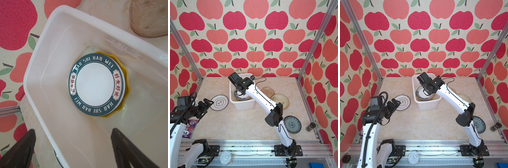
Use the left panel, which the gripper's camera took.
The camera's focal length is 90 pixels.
How far is the pebbled texture at [162, 17] in front of your fingers, counting only the gripper's forward direction? Roughly is fine.
Answer: 22cm
Where does the yellow scalloped plate at [127, 81] sit laterally compared with the fingertips? Roughly is fine.
Answer: 15cm to the right
Give the along-axis distance from the fingertip plane to the yellow scalloped plate at [127, 81]. Roughly is fine.
Answer: 16cm
If I want the jaws centered on the pebbled texture at [162, 17] vertically in the wrist view, how far up or down do I go? Roughly is fine.
Answer: 11cm up
